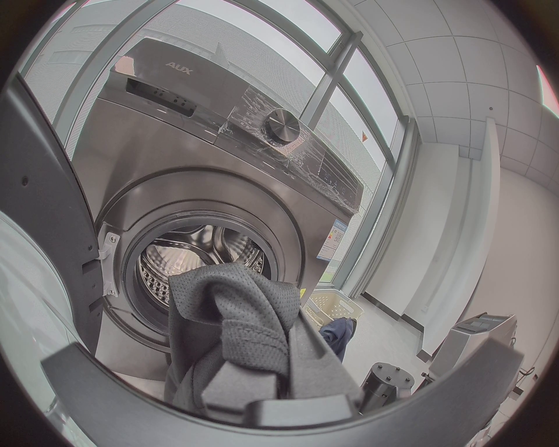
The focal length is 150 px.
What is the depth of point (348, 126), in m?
1.239
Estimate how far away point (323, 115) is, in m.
1.043
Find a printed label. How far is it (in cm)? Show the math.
Position in the image: (338, 230)
Opposite edges: (323, 259), (342, 222)
Apparent span = sqrt((342 - 323)**2 + (259 - 222)**2) = 42 px
True span ~ 11.3 cm
Depth = focal length * true span / apparent span = 150 * 11.3 / 42 = 40.4 cm
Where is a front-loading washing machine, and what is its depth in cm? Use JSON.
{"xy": [195, 171], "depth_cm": 20.1}
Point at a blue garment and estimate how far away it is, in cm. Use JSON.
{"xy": [336, 333], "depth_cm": 50.5}
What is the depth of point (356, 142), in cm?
137.7
